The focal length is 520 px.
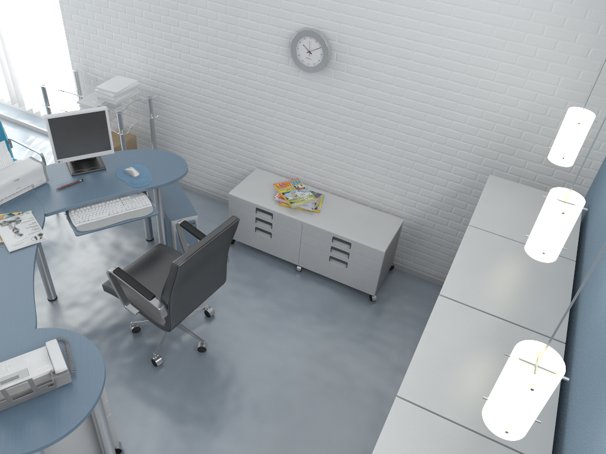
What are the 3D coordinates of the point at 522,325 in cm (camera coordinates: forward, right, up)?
(216, 90, -40)

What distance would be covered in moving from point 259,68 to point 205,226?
136 cm

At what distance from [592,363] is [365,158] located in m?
2.23

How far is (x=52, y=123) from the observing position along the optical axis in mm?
3170

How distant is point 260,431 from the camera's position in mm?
2924

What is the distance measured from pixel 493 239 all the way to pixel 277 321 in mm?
1588

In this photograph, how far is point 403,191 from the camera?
12.2 ft

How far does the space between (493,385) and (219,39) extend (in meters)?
2.95

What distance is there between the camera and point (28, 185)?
10.5ft

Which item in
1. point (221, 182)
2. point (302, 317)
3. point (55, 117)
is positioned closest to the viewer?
point (55, 117)

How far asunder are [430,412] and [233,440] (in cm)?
144

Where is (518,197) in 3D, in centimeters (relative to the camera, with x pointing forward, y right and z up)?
(292, 120, 17)

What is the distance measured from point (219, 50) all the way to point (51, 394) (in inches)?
102

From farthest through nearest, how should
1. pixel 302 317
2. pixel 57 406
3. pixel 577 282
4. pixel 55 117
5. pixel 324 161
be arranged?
pixel 324 161 > pixel 302 317 > pixel 55 117 > pixel 577 282 > pixel 57 406

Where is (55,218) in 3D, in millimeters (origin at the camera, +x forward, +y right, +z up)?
(4227, -1990, 69)

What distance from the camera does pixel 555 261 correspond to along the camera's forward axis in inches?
98.5

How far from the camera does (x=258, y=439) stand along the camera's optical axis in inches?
114

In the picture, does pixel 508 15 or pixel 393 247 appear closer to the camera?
pixel 508 15

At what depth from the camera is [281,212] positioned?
3741 millimetres

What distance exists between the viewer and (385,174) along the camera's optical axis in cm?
372

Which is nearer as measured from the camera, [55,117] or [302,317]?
[55,117]

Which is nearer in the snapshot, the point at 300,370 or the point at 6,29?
the point at 300,370

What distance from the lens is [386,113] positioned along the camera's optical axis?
346 centimetres
